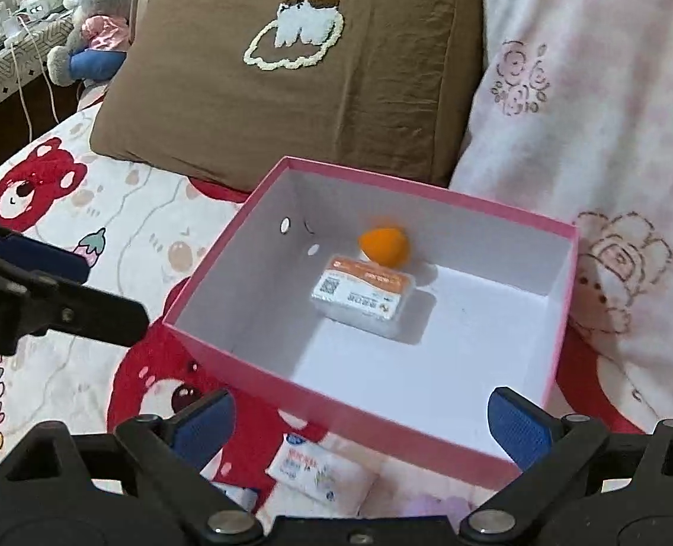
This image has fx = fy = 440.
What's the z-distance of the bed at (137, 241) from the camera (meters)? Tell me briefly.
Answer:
Estimated at 0.547 metres.
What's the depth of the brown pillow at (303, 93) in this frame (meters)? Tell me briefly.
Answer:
0.446 metres from the camera.
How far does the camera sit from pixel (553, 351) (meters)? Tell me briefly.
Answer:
Depth: 0.276 metres.
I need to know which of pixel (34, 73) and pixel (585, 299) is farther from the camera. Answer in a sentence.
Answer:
Pixel (34, 73) is more distant.
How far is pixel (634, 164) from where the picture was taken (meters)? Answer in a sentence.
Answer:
I'd estimate 0.279 metres.
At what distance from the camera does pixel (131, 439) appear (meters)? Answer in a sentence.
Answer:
The camera is 0.076 metres from pixel (131, 439).
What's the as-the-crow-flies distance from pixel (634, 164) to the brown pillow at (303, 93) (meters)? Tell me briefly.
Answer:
0.331 metres
